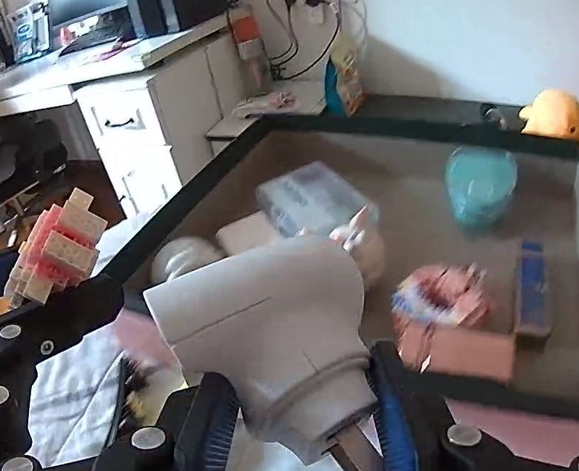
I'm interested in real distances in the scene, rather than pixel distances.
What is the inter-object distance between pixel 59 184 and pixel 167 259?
7.021ft

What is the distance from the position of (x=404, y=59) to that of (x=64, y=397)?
1303 mm

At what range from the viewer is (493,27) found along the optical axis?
1.08 metres

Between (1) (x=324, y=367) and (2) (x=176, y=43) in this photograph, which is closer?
(1) (x=324, y=367)

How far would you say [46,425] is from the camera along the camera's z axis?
0.23 meters

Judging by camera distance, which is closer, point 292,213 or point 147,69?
point 292,213

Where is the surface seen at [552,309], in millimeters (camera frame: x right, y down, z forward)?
(159, 44, 235)

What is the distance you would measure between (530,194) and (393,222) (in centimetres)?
11.9

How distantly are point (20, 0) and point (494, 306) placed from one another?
2438 millimetres

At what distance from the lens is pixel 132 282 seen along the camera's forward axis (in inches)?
10.69

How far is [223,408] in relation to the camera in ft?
0.30

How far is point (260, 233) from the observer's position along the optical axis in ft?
0.99

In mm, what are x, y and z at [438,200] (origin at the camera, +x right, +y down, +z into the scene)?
(118, -28, 342)

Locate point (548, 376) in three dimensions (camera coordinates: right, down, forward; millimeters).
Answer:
(137, 74, 200)

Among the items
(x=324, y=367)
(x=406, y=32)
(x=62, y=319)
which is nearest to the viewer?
(x=324, y=367)

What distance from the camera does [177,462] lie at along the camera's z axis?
7.3 centimetres

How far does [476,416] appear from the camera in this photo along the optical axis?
158 millimetres

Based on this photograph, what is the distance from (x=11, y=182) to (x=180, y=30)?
97.0cm

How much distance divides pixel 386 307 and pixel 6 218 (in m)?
1.88

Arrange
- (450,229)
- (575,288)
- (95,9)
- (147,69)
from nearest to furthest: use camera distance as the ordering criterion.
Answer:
(575,288) < (450,229) < (147,69) < (95,9)

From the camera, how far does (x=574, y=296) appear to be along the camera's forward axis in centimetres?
23.7

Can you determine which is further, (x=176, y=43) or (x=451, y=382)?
(x=176, y=43)

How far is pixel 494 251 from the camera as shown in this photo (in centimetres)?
28.6
